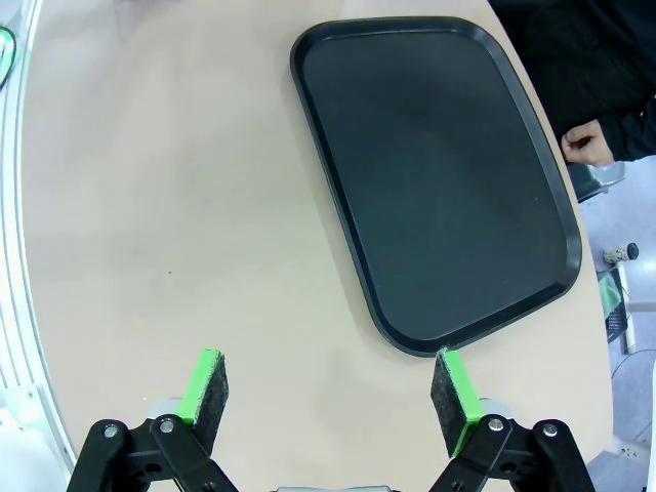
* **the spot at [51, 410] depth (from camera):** 261mm
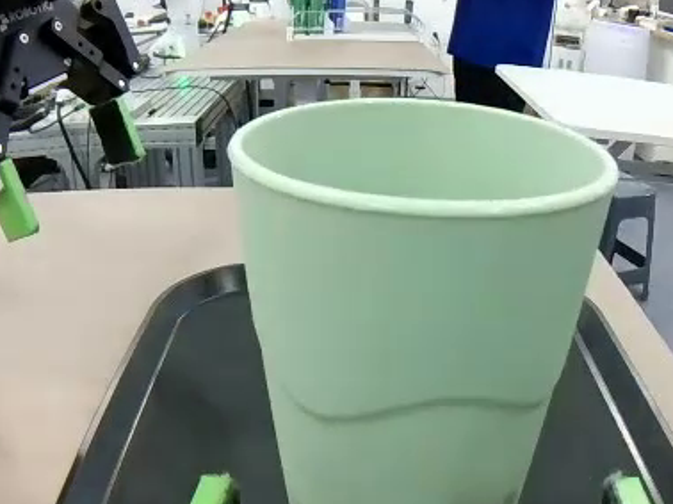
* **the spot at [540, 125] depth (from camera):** 160mm
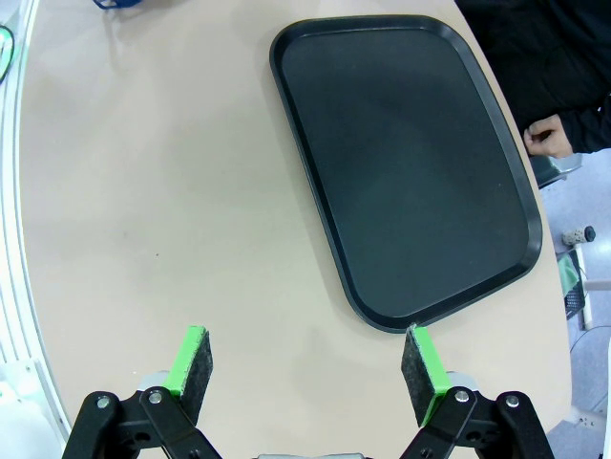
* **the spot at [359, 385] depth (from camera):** 312mm
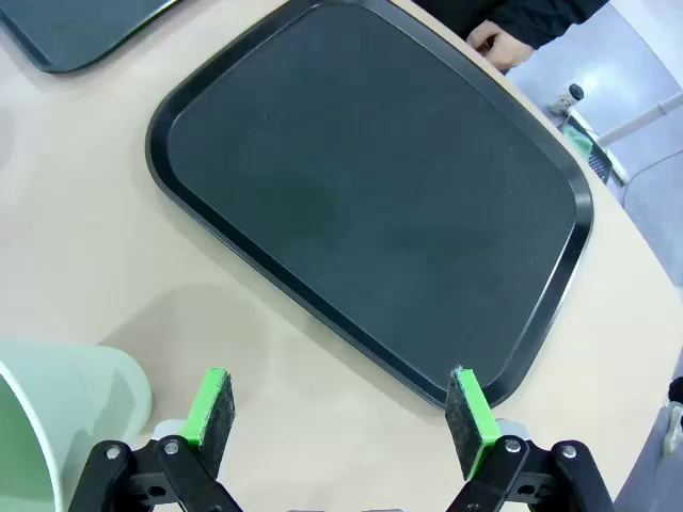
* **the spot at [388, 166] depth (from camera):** 287mm
